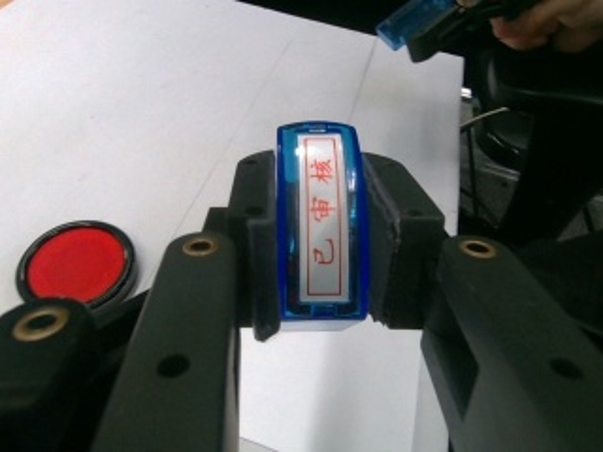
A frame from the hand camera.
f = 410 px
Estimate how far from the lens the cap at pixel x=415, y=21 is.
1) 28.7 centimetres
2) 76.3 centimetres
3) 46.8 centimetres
1
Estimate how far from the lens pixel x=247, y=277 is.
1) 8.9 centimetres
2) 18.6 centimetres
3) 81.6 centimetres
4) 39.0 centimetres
1
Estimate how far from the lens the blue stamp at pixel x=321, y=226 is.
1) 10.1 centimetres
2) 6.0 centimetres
1
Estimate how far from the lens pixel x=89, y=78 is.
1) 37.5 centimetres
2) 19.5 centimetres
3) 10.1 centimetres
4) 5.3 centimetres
1
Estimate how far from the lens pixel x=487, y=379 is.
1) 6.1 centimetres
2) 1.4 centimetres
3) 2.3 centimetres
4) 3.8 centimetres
1
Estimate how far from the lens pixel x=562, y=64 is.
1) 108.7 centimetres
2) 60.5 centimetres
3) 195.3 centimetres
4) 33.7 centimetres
4
